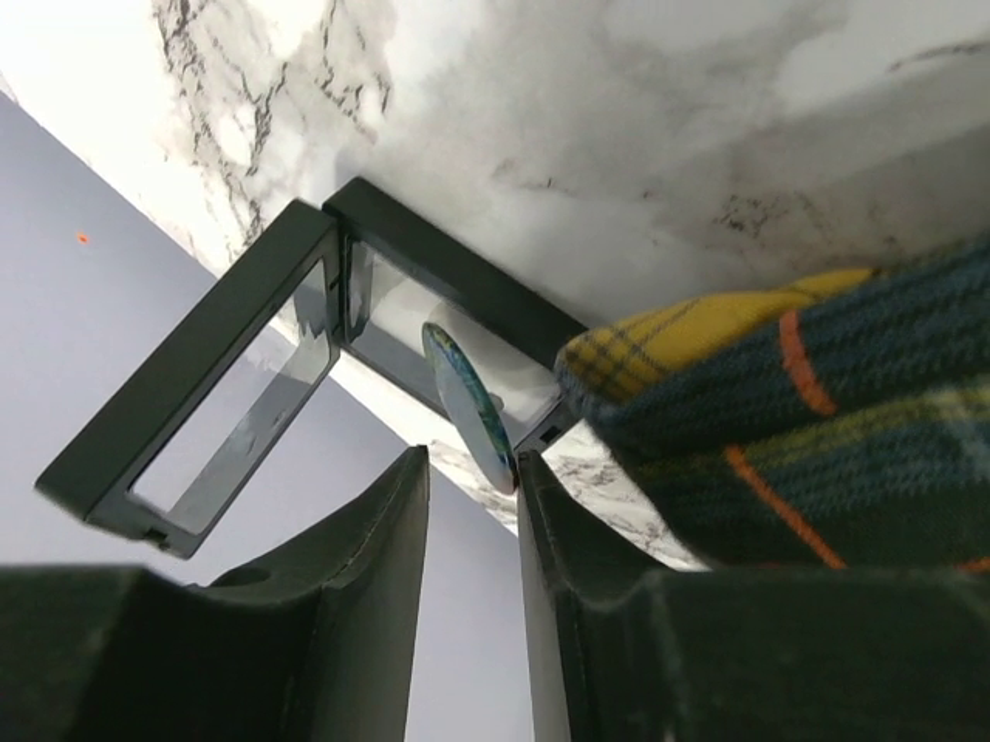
> How far is the teal-green brooch at pixel (469, 405) from where the fingertips are?
0.6 inches
